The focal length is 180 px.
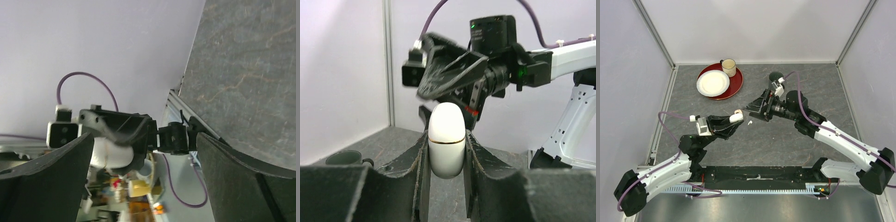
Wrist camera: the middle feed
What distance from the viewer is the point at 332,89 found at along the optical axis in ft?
2.279

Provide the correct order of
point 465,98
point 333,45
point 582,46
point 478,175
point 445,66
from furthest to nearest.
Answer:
point 333,45 > point 582,46 > point 465,98 > point 445,66 > point 478,175

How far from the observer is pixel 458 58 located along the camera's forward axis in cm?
18.8

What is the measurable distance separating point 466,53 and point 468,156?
0.127 m

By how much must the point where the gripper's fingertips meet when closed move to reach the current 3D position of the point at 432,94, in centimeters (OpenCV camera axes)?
(-1.4, -3.3, 0.2)

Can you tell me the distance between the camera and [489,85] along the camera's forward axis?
264 mm

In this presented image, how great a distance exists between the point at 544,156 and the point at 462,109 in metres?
0.339

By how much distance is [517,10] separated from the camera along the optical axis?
678 mm

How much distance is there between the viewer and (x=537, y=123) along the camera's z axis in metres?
0.749

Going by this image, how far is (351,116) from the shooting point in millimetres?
792

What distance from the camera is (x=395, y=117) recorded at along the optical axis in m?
1.021

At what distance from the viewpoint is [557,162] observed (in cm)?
43.3

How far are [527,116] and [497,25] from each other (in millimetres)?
577

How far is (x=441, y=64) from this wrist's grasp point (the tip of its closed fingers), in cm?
8.4

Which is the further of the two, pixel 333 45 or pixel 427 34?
pixel 333 45

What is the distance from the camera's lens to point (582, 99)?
1.408 feet

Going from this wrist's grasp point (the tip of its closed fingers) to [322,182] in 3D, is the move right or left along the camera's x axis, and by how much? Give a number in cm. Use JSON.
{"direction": "left", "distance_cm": 2.1}

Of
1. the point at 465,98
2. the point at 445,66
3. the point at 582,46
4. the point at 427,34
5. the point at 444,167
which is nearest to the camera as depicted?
the point at 444,167

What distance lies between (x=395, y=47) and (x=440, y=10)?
0.960ft

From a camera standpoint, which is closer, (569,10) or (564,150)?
(564,150)

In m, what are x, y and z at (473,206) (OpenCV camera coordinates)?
(0.010, 0.043, 0.082)

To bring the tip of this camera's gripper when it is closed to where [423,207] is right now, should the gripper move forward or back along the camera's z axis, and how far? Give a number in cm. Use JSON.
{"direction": "back", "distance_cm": 6.3}

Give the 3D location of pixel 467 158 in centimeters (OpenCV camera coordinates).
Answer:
(1.0, 2.6, 10.2)

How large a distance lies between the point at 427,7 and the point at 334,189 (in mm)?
913

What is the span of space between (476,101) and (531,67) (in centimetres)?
12.3

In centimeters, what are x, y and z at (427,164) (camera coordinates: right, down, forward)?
(-1.3, 3.0, 10.4)

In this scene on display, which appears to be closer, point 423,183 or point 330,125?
point 423,183
